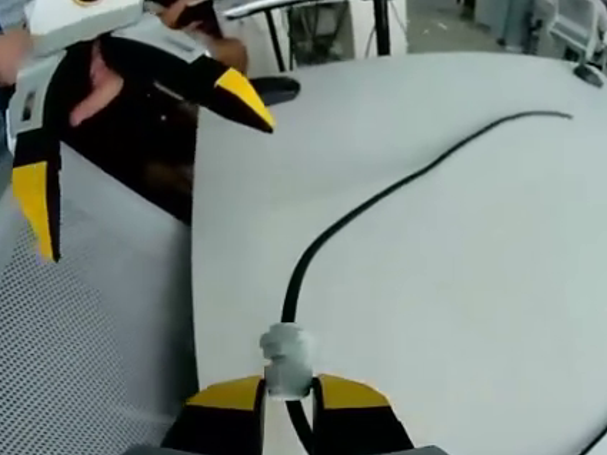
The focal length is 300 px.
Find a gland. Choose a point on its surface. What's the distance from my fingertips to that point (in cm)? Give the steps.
Where the fingertips would meet: pixel (286, 369), depth ≈ 12.5 cm
Gland: pixel (289, 357), depth ≈ 10.9 cm
Ahead = object depth − fingertip depth = 10.9 − 12.5 = -1.6 cm
Right of the fingertips ≈ 0.0 cm
Down from the fingertips ≈ -1.3 cm
Distance = √(ahead² + right² + down²) = √((-1.6)² + 0.0² + (-1.3)²) = 2.1 cm
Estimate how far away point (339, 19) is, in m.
1.68
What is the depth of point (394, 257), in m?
0.24
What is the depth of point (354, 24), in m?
1.51
